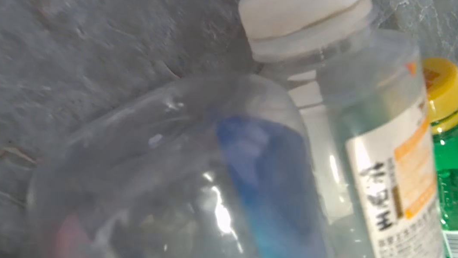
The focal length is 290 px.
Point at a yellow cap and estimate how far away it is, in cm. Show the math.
Location: (443, 77)
Edge pixels: (442, 59), (450, 128)
Size in pixels = √((450 − 442)² + (128 − 59)²) = 69 px
True size ≈ 2.8 cm
Depth = focal length × true size / size in pixels = 290 × 2.8 / 69 = 11.8 cm
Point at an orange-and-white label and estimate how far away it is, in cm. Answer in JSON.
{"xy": [391, 153], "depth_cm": 9.2}
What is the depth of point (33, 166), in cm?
9.2
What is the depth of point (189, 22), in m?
0.108
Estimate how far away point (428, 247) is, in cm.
10.5
